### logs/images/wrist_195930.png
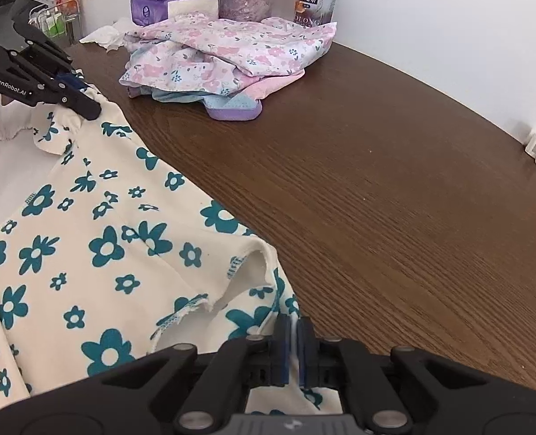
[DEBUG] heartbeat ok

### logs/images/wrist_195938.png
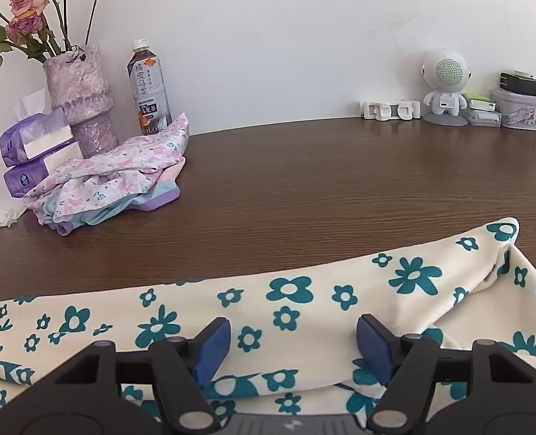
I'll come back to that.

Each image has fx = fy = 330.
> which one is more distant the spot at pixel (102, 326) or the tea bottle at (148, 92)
the tea bottle at (148, 92)
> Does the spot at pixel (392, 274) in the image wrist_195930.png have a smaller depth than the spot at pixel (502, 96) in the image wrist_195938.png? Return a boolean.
true
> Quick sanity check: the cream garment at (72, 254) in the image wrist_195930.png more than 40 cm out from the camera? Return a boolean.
false
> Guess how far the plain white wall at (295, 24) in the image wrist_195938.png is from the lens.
around 51.9 cm
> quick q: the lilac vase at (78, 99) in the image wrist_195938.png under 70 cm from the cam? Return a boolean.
true
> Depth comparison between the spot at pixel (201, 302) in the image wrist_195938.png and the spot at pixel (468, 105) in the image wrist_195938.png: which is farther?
the spot at pixel (468, 105) in the image wrist_195938.png
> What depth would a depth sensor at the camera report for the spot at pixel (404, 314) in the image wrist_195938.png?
around 14.9 cm
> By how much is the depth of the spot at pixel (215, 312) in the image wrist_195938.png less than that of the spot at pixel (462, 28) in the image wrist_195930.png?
17.2 cm
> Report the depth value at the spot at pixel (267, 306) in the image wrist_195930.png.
around 15.7 cm
